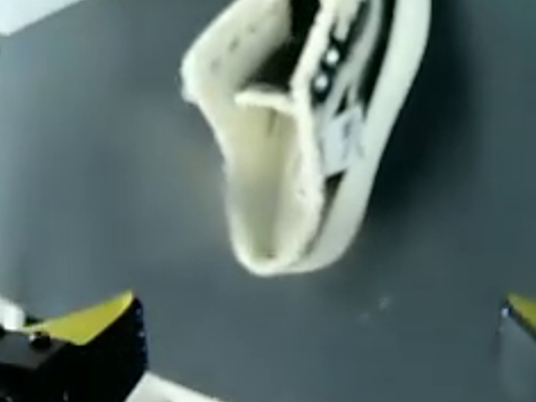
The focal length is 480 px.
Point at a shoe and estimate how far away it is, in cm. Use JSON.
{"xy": [300, 76], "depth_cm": 23.8}
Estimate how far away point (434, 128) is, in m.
0.309
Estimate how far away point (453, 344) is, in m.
0.275
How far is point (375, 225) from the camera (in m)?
0.312
